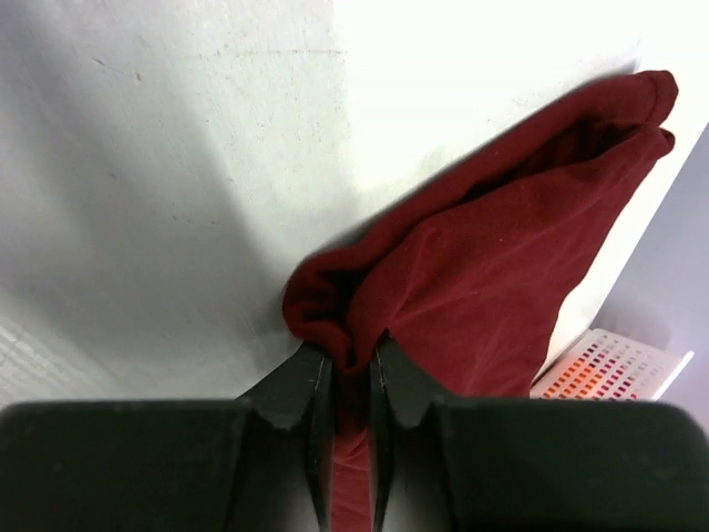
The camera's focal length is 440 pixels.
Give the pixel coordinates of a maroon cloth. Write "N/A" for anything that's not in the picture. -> (476, 255)
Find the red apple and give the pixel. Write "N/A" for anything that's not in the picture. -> N/A
